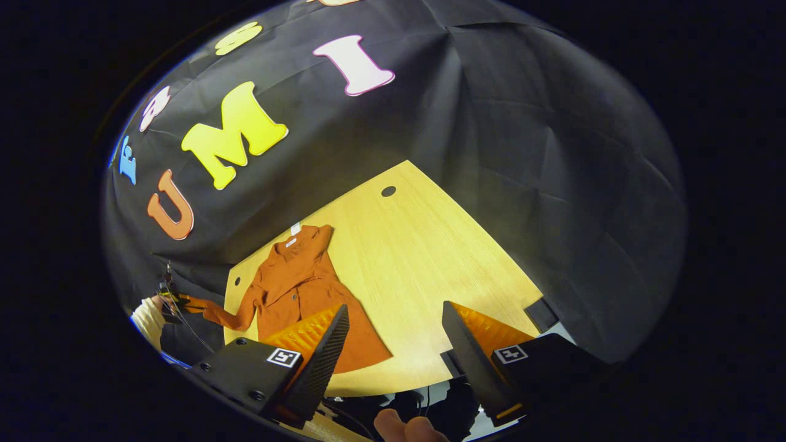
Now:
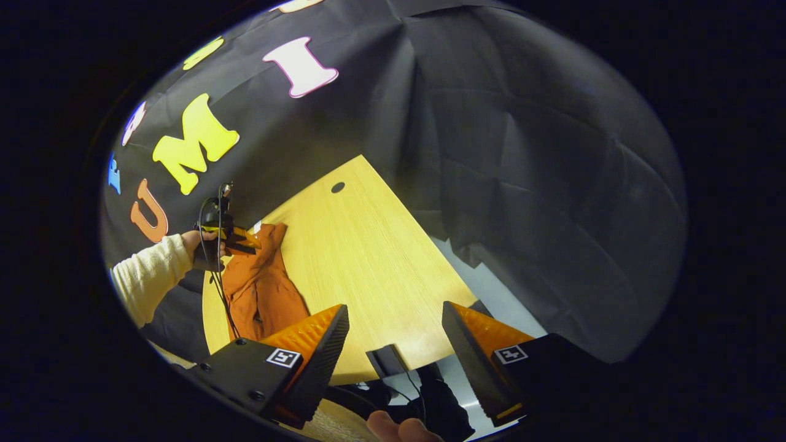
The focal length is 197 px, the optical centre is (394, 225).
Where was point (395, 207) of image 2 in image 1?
[456, 212]
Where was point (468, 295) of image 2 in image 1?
[534, 292]
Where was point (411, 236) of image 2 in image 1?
[476, 240]
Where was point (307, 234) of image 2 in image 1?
[360, 237]
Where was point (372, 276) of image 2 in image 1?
[441, 278]
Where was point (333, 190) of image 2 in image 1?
[383, 194]
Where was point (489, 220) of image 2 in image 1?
[526, 228]
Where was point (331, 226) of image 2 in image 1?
[388, 229]
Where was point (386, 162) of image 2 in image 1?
[433, 169]
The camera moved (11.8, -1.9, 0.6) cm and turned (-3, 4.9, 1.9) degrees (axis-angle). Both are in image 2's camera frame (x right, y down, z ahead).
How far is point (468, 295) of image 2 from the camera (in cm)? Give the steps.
In image 1: (534, 292)
Lens distortion: too large to triangulate
Depth by eye ≈ 31.6 cm
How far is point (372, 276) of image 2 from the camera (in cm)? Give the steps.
In image 1: (441, 278)
Lens distortion: too large to triangulate
Depth by eye ≈ 40.8 cm
